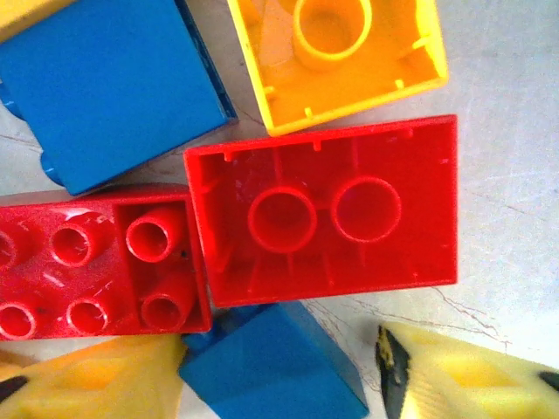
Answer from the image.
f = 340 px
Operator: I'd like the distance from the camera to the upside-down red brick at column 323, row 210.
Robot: 6.8cm
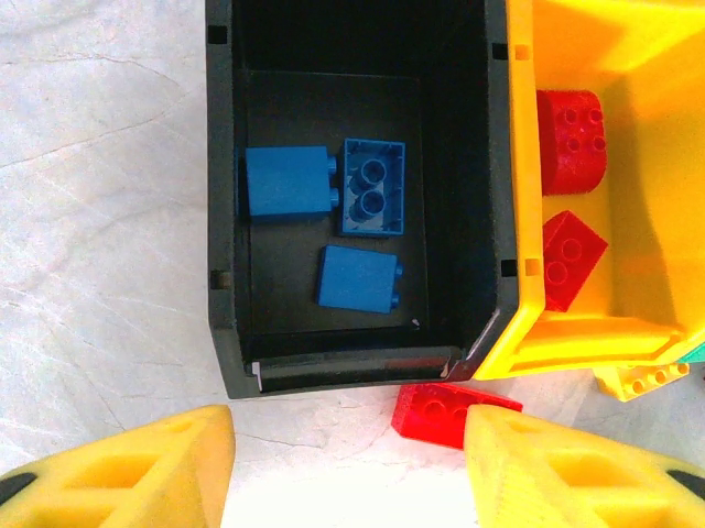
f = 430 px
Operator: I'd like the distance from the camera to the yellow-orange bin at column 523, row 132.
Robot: 17.6cm
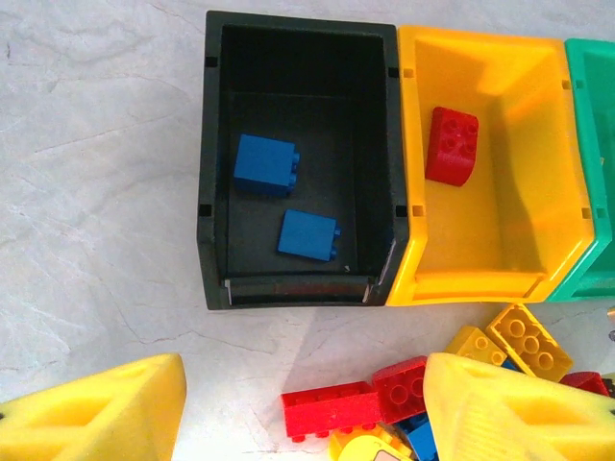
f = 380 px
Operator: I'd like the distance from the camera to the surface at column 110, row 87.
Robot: 29.0cm
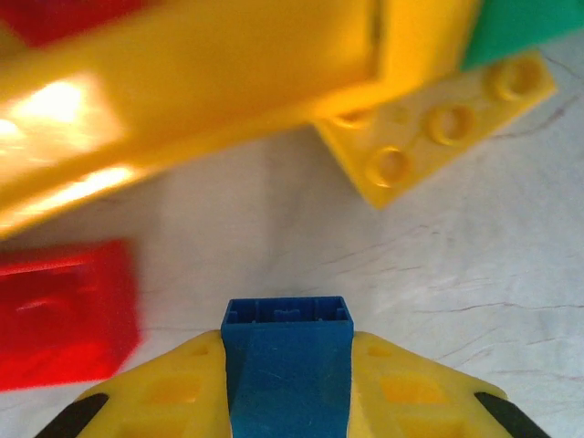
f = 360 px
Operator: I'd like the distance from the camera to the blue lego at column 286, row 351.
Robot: 8.4cm
